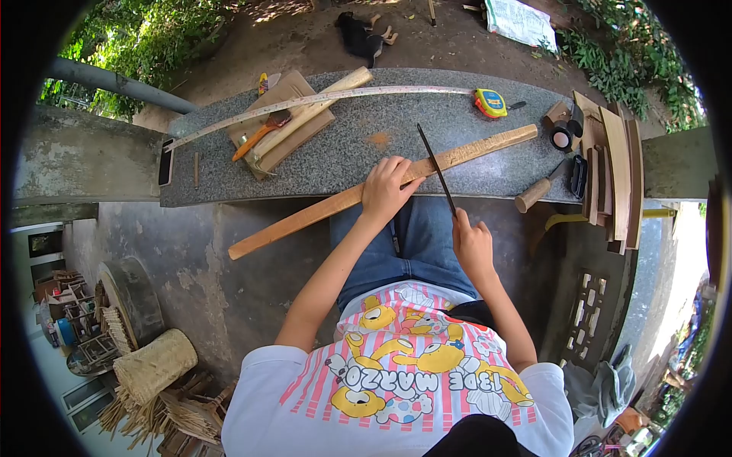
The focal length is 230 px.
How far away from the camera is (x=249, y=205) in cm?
109.8

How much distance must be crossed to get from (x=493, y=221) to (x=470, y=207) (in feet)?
0.469

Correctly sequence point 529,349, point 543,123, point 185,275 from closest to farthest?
1. point 529,349
2. point 543,123
3. point 185,275

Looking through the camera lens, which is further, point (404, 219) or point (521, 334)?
point (404, 219)

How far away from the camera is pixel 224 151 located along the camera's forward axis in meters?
0.492

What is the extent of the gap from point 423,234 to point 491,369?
1.164 ft

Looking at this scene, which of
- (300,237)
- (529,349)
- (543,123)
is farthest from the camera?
(300,237)

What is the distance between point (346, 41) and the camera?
4.294 feet

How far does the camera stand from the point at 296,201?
3.507 feet

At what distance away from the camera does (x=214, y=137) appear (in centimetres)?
49.3

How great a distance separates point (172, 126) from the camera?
0.508 meters

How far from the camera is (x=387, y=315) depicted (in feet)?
1.250

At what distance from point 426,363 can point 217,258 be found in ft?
4.420

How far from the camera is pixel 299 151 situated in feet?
1.550

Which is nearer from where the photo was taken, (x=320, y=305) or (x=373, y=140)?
(x=320, y=305)

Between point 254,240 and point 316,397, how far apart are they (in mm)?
365

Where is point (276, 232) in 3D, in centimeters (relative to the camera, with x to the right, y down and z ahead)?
(-19.4, 0.2, 46.0)

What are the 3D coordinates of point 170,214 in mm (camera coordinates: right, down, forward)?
(-1390, -124, 1184)

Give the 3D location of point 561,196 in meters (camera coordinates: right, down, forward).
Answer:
(0.458, -0.085, 0.414)

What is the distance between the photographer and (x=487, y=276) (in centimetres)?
35.8

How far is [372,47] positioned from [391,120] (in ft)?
4.608

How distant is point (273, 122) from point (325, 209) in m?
0.212

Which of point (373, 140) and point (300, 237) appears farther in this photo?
point (300, 237)
